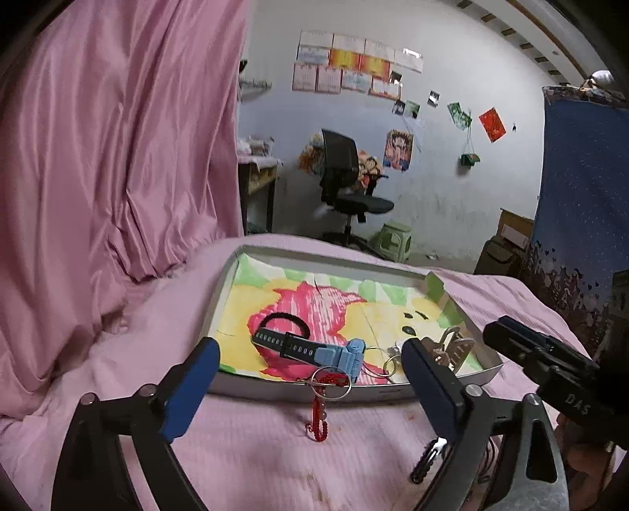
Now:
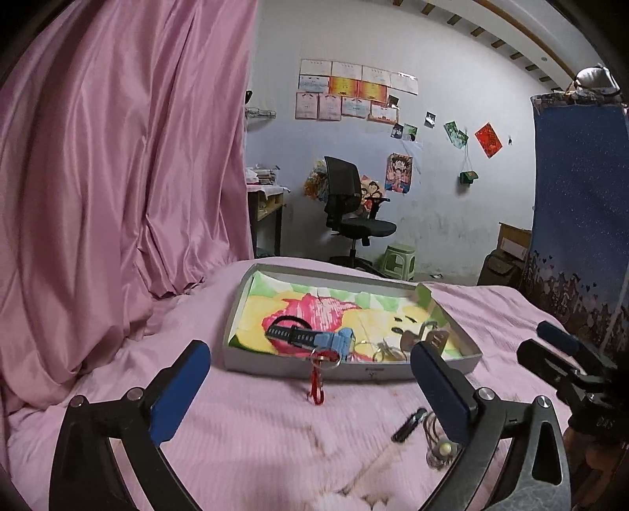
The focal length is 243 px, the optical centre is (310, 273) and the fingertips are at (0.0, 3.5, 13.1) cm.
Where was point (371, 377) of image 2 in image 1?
[383, 398]
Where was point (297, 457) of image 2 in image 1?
out of view
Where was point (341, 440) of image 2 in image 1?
[351, 489]
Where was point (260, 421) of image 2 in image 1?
[247, 469]
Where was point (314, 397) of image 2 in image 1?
[315, 432]
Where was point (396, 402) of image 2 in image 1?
[412, 428]
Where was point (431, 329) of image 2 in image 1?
[454, 336]
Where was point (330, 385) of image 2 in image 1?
[333, 410]
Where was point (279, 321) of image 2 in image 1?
[269, 320]
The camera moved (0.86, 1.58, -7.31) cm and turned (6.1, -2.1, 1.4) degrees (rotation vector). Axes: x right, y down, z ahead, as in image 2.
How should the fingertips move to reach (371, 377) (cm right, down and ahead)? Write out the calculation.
Match in image 1: (383, 398)
Lens distortion: too large to triangulate
Depth ≈ 25.2 cm
Right of the camera ≈ 6.9 cm
Down from the camera ≈ 11.8 cm
Offset = (right, down, depth) - fingertips = (6.9, 11.8, 25.2) - (0.0, 3.5, 13.1) = (6.9, 8.3, 12.1) cm
Between the fingers? no
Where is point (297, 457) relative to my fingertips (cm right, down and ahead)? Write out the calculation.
Match in image 1: out of view, so can't triangulate
Depth ≈ 14.9 cm
Right of the camera ≈ -1.1 cm
Down from the camera ≈ 14.4 cm
Offset = (right, down, depth) - fingertips = (-1.1, 14.4, 14.9) - (0.0, 3.5, 13.1) = (-1.1, 10.9, 1.8) cm
Between the fingers? no
